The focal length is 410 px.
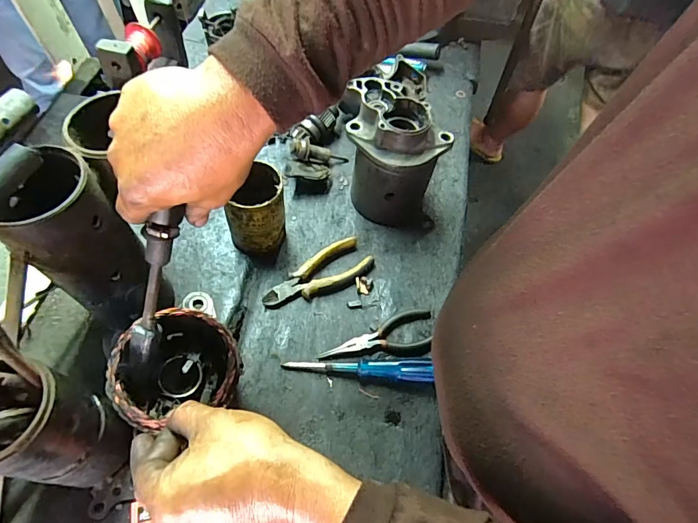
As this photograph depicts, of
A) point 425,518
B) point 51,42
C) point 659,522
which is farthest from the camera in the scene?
point 51,42

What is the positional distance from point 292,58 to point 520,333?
220 mm

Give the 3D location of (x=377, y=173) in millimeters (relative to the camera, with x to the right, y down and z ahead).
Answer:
(37, -115, 543)

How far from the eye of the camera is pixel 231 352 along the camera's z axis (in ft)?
1.372

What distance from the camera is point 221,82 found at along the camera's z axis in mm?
254

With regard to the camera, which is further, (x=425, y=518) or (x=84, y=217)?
(x=84, y=217)

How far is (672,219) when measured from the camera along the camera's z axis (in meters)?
0.196

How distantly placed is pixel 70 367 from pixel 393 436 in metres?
0.395

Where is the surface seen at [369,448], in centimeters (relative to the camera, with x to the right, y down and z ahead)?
(2.4, 21.6, 47.7)

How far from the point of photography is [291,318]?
0.545 meters

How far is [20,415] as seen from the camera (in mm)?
324

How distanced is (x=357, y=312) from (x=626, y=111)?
0.392m

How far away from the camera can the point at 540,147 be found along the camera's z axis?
1.930 meters

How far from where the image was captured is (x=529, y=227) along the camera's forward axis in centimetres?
28.6

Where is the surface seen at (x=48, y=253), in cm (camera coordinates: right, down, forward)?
(-25.6, -0.6, 35.3)

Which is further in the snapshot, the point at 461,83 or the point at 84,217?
the point at 461,83

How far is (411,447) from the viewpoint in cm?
47.9

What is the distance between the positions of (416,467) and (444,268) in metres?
0.262

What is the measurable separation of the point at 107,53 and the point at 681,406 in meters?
0.711

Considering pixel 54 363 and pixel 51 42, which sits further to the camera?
pixel 51 42

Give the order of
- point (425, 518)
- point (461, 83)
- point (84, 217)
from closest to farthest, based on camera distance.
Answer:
point (425, 518)
point (84, 217)
point (461, 83)

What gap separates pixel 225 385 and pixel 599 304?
0.324 meters

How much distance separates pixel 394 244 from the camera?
0.612 metres
